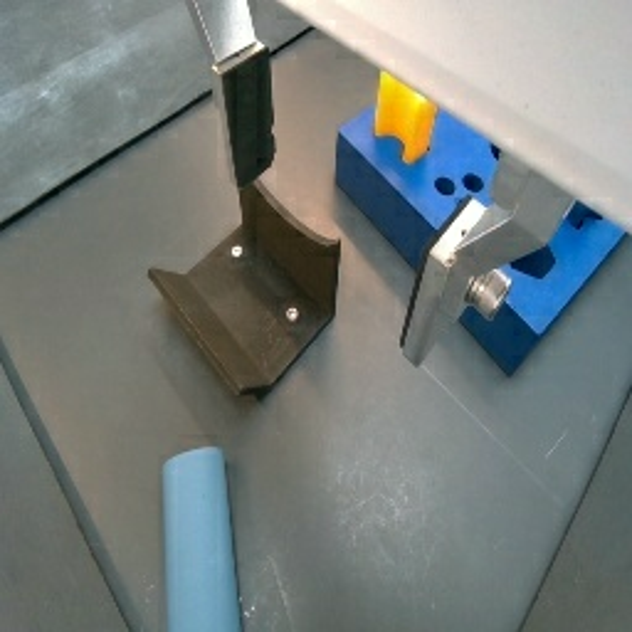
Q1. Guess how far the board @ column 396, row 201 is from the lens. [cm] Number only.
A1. 34.9

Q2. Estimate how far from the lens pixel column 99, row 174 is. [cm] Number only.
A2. 42.3

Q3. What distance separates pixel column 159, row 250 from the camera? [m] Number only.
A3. 0.377

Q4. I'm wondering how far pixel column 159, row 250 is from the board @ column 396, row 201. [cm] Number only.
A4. 23.0

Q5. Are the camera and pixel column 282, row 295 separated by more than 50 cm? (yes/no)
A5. no

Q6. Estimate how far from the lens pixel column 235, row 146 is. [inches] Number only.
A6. 6.0

